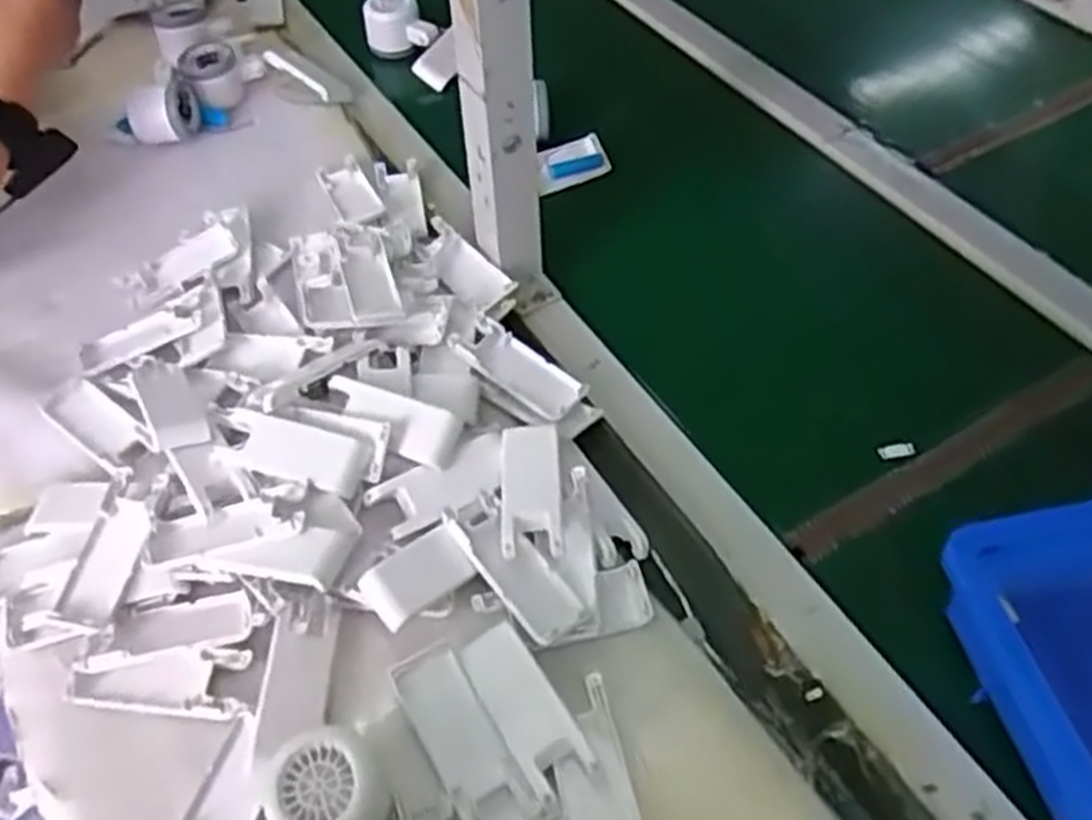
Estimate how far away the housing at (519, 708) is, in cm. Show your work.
Opposite edges: (495, 625), (591, 771)
Physical span ≈ 9.8 cm
Span in the image = sqrt((591 - 495)^2 + (771 - 625)^2) = 175 px
Focal length ≈ 980 px
Distance = focal length * physical span / span in the image = 980 * 9.8 / 175 = 54.9 cm
